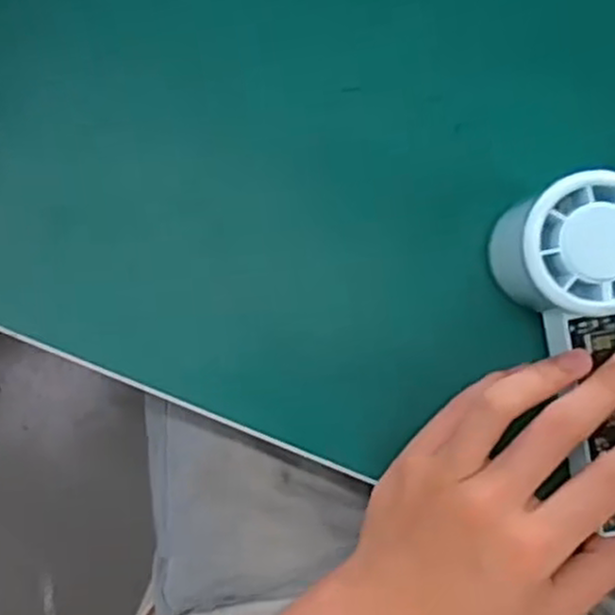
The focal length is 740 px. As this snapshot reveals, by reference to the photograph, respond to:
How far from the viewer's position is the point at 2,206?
36.7cm

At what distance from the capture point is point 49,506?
106.5 cm

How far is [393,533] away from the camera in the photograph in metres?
0.334

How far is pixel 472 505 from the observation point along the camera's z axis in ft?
1.012

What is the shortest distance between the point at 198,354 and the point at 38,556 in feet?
2.763

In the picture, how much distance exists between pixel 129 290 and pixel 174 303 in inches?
0.94

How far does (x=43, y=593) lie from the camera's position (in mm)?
1043

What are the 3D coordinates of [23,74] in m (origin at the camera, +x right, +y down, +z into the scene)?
(-0.146, -0.119, 0.371)

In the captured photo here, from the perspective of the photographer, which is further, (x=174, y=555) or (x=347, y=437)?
(x=174, y=555)

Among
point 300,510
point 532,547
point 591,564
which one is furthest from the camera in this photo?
point 300,510

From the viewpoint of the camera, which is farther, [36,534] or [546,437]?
[36,534]

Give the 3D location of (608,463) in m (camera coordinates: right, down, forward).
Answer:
(0.119, 0.062, 0.307)

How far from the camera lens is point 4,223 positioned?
0.367m

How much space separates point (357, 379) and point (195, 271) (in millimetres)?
96

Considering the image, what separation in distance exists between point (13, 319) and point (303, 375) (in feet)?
0.484

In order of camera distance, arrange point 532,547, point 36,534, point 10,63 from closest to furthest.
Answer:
1. point 532,547
2. point 10,63
3. point 36,534

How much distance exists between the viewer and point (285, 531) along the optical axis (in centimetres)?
51.3

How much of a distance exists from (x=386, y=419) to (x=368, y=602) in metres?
0.084

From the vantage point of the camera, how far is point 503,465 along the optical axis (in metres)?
0.311

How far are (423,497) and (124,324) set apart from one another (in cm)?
16.4

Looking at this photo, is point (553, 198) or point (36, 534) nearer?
point (553, 198)

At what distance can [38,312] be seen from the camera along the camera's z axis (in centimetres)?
36.4

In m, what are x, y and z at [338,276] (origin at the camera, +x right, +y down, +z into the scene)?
(0.015, -0.015, 0.372)
